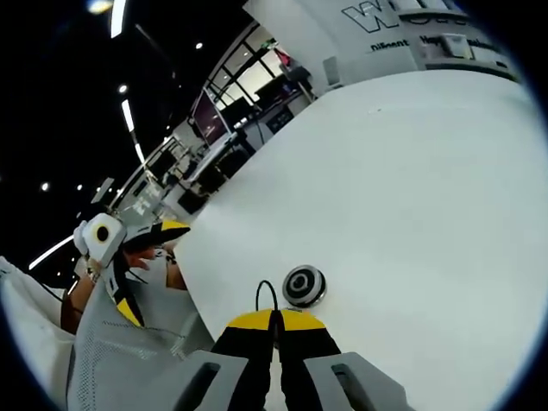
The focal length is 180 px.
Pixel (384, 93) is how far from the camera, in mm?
459 millimetres.
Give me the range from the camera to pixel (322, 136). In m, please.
0.447 metres.
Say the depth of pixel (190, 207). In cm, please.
351.9 centimetres.
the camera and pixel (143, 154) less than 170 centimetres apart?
No.
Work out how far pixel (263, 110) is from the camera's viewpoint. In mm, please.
2160 millimetres.
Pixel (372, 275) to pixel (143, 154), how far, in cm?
568.0 centimetres.
